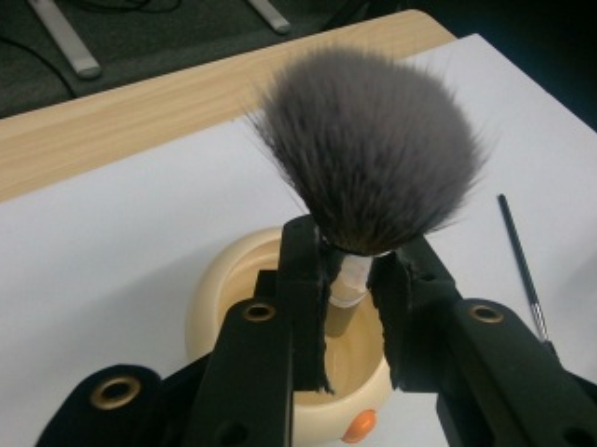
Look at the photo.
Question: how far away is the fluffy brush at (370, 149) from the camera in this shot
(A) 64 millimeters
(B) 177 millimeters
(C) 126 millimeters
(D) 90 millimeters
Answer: A

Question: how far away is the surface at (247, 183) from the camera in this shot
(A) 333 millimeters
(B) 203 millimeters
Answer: A

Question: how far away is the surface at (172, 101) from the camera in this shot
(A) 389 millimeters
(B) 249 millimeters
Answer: A

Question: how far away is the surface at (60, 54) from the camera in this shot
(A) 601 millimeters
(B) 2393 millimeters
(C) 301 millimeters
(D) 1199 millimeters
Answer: D

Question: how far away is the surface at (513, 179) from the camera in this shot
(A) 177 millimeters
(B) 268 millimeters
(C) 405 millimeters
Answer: C

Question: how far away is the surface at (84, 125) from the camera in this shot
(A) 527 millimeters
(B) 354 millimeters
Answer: B

